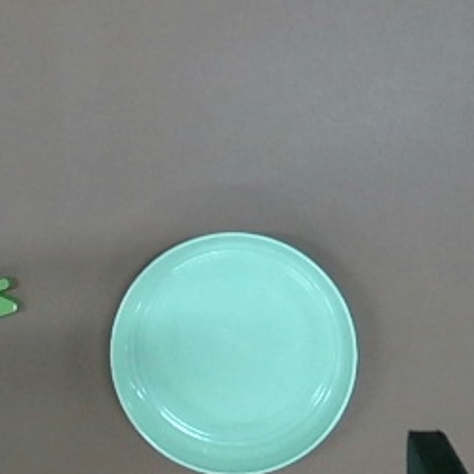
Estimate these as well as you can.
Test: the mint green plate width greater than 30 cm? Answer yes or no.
No
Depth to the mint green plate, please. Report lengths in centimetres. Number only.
61
